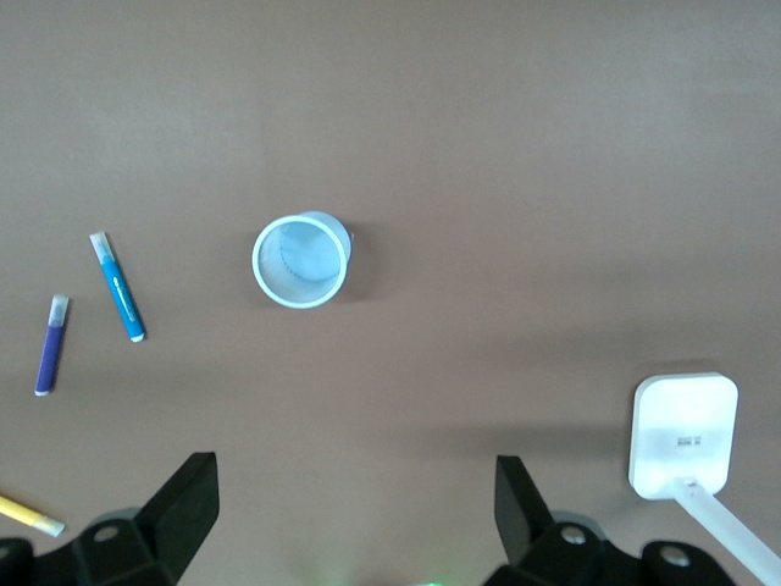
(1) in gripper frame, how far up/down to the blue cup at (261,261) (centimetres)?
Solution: It's 5.7 centimetres up in the gripper's frame.
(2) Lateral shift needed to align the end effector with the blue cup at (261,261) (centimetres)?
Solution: About 11.6 centimetres left, I think.
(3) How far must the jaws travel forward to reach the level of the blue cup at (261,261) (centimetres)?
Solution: Something like 31.1 centimetres.
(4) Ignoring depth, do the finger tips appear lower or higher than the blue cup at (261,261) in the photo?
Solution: The finger tips are lower in the photo.
